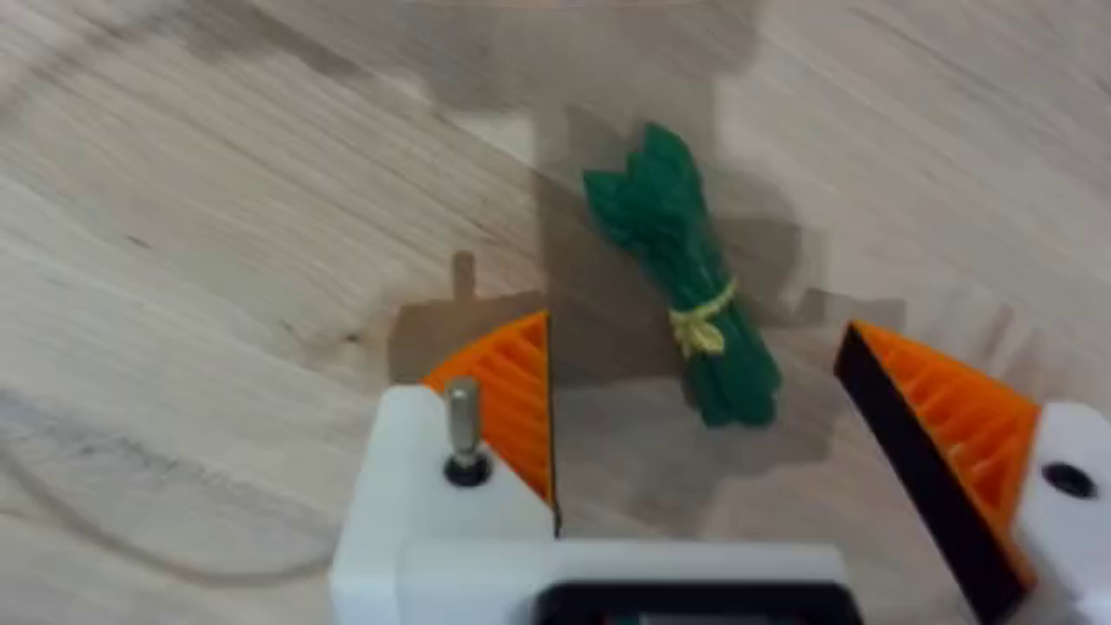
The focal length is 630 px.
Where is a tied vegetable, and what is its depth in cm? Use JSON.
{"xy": [686, 296], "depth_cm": 19.3}
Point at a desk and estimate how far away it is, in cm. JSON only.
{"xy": [209, 261], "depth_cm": 19.3}
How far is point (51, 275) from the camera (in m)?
0.19
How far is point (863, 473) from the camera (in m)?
0.25
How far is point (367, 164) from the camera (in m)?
0.19
